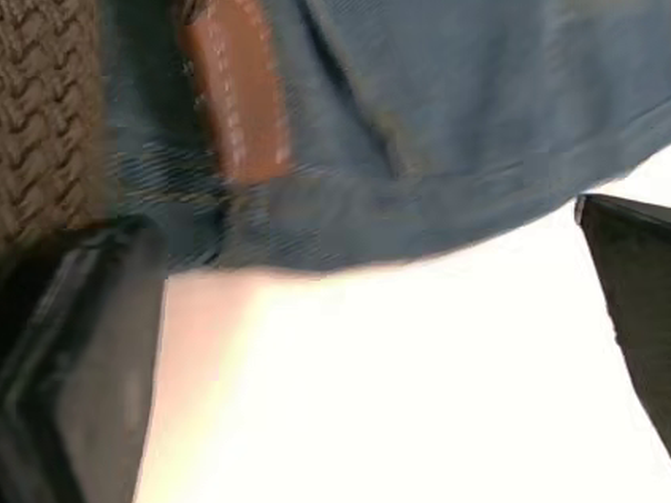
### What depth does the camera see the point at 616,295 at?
9.4 cm, roughly.

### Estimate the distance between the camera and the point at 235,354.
13.6 cm.

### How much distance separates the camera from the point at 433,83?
I'd say 18.9 cm.

